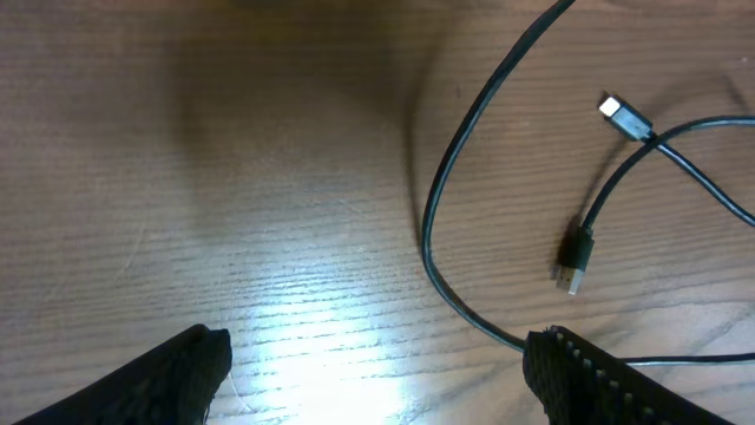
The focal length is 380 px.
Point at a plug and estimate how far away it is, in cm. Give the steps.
Location: (575, 253)
Opposite edges: (564, 288), (583, 227)
Span in pixels = sqrt((583 - 564)^2 + (288 - 227)^2) = 64 px
True span ≈ 3.5 cm
Depth = focal length * true span / span in pixels = 380 * 3.5 / 64 = 20.8 cm
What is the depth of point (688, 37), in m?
0.204
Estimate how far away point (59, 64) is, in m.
0.137
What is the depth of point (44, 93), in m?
0.137
